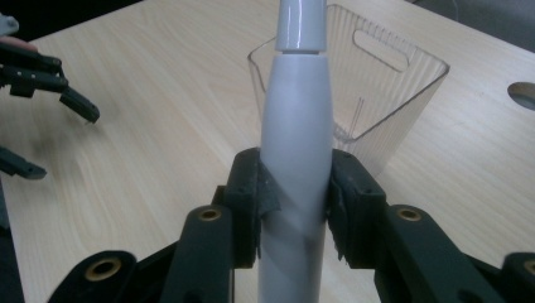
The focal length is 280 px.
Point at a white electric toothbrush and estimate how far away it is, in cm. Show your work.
Location: (295, 148)
Opposite edges: (261, 149), (331, 153)
Apparent span = √((331 - 261)² + (153 - 149)²) = 70 px
True span ≈ 2.2 cm
Depth = focal length · true span / apparent span = 280 · 2.2 / 70 = 8.8 cm
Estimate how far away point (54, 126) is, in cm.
32.2
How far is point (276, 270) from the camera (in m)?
0.09
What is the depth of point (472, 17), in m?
1.50
